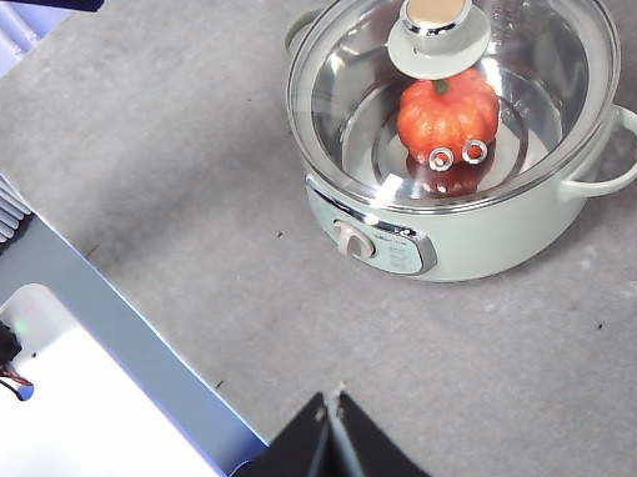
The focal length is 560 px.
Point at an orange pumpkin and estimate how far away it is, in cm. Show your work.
Position in the image: (444, 113)
Edge pixels: (399, 130), (498, 107)
Size in the image = sqrt((498 - 399)^2 + (130 - 107)^2) = 102 px
Actual size: about 7.9 cm
Distance from the camera = focal length * actual size / size in the image = 560 * 7.9 / 102 = 43.4 cm
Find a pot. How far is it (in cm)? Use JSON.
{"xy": [550, 63], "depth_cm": 45.8}
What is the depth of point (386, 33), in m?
0.487
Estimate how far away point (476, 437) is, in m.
0.449
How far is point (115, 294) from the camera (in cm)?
59.0
